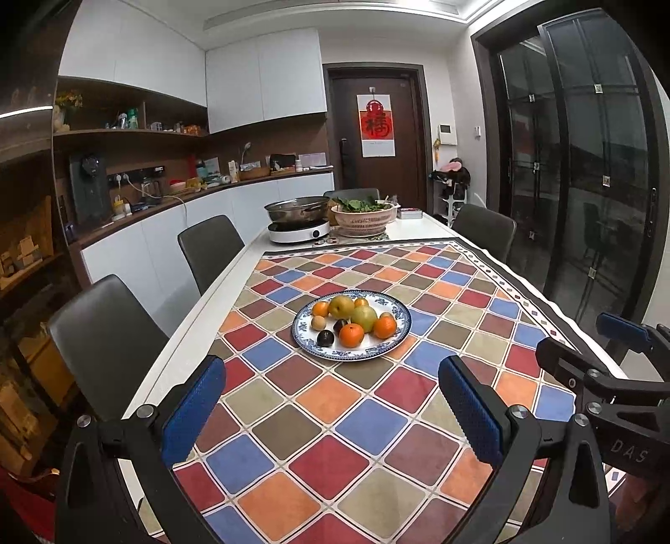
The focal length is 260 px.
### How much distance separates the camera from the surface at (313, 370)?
~38.4 centimeters

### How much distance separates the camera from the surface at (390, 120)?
~214.0 centimeters

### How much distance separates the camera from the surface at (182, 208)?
~126.0 centimeters

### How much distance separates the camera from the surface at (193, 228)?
~93.7 centimeters

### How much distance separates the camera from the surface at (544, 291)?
~128.4 centimeters

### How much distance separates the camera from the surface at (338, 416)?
~30.1 centimeters

